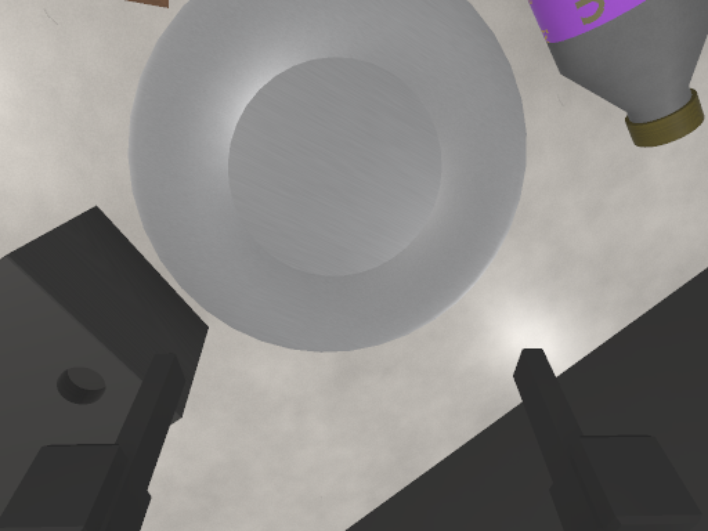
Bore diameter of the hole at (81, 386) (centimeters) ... 1.7 centimetres
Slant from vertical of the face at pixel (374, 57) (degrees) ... 69°
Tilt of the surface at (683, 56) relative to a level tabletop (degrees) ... 30°
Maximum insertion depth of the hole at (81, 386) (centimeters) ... 0.9 centimetres
